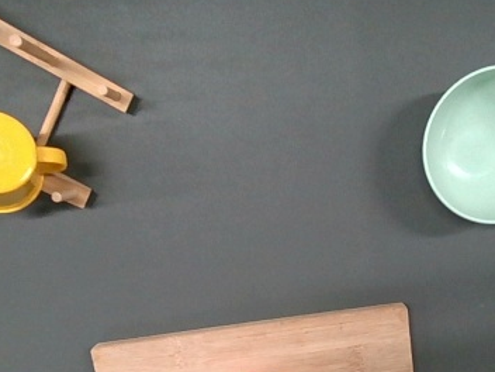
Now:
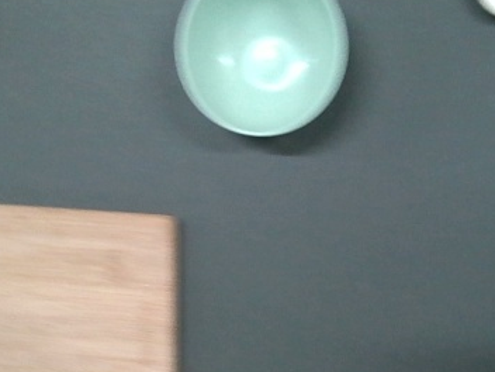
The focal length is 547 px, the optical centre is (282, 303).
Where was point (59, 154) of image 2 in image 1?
[285, 267]
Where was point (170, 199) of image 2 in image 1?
[398, 288]
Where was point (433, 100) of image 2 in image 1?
out of view
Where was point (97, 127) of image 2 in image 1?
[320, 236]
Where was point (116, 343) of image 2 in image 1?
out of view
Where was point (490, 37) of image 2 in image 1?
out of view
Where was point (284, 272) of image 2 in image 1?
out of view
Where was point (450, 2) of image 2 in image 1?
out of view
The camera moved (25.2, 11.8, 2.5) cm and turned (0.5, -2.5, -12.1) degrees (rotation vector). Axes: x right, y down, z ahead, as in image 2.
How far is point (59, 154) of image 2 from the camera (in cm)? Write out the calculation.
Same point in image 1: (285, 267)
Lens distortion: small
With the camera's turn undone = (285, 267) rotated by (-0.5, 2.5, 12.1) degrees = (316, 276)
Disparity in x = 316 - 59 = 257 px
Pixels from centre = 316 - 282 = 34 px
Depth = (focal length × move right - pixels from centre × move ahead) / disparity = (547 × 25.2 - 34 × 2.5) / 257 = (13784.4 - 85) / 257 = 13699.4 / 257 = 53.3 cm
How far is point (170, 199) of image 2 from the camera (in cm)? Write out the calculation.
Same point in image 1: (398, 288)
Lens distortion: small
With the camera's turn undone = (398, 288) rotated by (-0.5, 2.5, 12.1) degrees = (423, 320)
Disparity in x = 423 - 170 = 253 px
Pixels from centre = 423 - 282 = 141 px
Depth = (focal length × move right - pixels from centre × move ahead) / disparity = (547 × 25.2 - 141 × 2.5) / 253 = (13784.4 - 352.5) / 253 = 13431.9 / 253 = 53.1 cm
